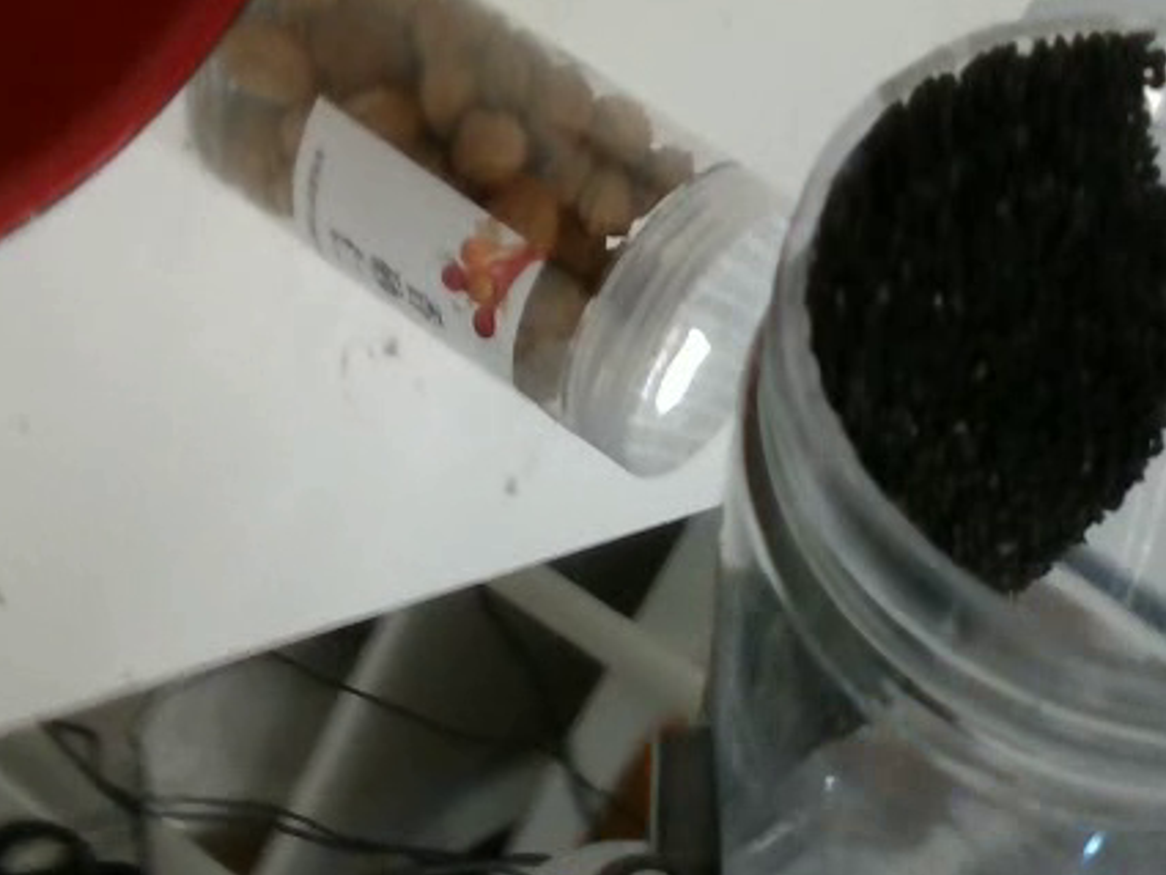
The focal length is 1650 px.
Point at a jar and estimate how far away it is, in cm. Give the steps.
Location: (544, 226)
Edge pixels: (413, 316), (586, 69)
Span in pixels = √((586 − 413)² + (316 − 69)²) = 302 px
Real span ≈ 6.1 cm
Depth = focal length × real span ÷ span in pixels = 1650 × 6.1 ÷ 302 = 33.3 cm
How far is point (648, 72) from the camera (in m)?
0.506
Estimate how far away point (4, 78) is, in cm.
24.2
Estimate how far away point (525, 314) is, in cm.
32.1
